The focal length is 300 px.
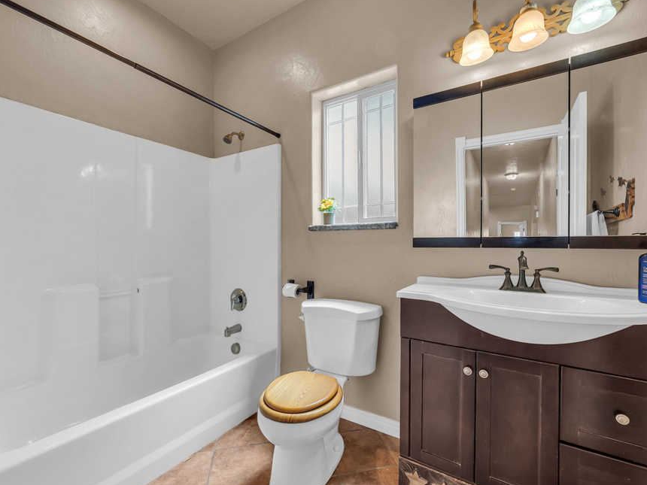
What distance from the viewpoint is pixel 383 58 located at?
1.75 meters

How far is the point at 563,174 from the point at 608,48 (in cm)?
49

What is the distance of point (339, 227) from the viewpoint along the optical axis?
1857 millimetres

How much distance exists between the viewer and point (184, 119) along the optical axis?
2386 millimetres

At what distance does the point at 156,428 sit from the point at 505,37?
2410mm

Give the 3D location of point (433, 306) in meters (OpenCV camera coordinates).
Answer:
(0.45, 0.26, 1.24)

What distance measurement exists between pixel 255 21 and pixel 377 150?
1.38m

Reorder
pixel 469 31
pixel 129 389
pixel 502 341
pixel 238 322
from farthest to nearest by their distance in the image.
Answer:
1. pixel 238 322
2. pixel 129 389
3. pixel 469 31
4. pixel 502 341

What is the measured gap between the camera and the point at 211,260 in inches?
96.0

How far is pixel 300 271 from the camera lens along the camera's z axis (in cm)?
204

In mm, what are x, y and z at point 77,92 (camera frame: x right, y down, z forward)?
(-1475, -902, 1818)

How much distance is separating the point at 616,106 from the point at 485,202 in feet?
1.86

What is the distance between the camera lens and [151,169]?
2.06 meters

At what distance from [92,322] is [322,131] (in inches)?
72.5

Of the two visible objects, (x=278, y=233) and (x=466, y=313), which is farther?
(x=278, y=233)

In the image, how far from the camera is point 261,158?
2154mm

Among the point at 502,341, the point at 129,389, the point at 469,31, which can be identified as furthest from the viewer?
the point at 129,389

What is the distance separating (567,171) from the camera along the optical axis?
4.18 feet

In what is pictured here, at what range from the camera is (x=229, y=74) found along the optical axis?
2.47 metres

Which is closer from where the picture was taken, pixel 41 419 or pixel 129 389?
pixel 41 419

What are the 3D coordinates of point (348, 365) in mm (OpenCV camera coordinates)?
(134, 656, 1602)

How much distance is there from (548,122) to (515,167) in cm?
21

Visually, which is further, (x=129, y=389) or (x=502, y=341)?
(x=129, y=389)
